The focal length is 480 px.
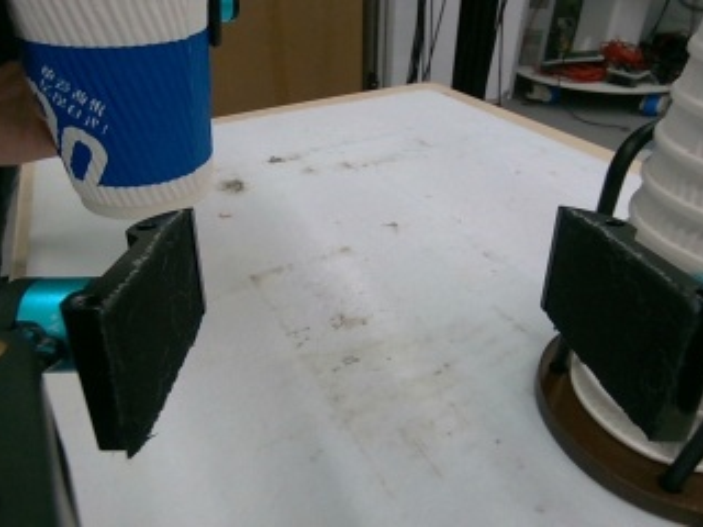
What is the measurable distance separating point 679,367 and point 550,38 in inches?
137.46

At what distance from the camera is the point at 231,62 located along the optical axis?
179.9cm

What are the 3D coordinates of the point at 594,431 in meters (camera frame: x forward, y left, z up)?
(0.209, -0.105, -0.073)

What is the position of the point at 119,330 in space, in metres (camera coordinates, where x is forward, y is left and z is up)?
(0.073, 0.036, -0.010)

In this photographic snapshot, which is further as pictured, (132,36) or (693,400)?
(132,36)

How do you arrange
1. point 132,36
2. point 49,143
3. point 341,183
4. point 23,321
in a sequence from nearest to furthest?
point 23,321 → point 132,36 → point 49,143 → point 341,183

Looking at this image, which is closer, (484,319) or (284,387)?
(284,387)

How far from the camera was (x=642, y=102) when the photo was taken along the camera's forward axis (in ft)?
9.19

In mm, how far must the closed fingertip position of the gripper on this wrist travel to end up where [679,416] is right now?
62

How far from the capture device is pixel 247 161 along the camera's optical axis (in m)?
0.48

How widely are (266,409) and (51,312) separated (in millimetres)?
168

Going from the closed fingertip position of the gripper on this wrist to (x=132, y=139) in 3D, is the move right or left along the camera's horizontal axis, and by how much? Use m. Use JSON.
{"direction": "left", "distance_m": 0.085}

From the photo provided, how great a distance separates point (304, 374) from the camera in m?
0.25

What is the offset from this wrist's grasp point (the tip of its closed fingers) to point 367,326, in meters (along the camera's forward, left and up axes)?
(0.168, -0.004, -0.030)

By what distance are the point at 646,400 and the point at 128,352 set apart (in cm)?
8.7

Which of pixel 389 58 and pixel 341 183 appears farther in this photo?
pixel 389 58

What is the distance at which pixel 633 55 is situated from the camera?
2825mm

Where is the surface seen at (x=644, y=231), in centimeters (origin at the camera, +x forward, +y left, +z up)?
(17.2, -10.4, 1.1)

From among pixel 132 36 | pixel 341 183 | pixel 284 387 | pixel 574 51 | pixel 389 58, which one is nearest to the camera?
pixel 132 36

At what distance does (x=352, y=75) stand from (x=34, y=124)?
1916mm

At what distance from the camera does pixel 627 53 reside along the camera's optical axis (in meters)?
2.83

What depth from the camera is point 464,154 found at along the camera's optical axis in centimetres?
49.0

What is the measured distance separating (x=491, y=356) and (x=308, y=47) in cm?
186.7

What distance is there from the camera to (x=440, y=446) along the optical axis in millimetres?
215

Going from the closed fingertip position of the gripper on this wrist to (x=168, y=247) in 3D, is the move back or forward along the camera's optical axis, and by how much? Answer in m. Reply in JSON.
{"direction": "back", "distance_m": 0.019}

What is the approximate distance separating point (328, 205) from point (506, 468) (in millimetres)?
255

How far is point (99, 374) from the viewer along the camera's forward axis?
70mm
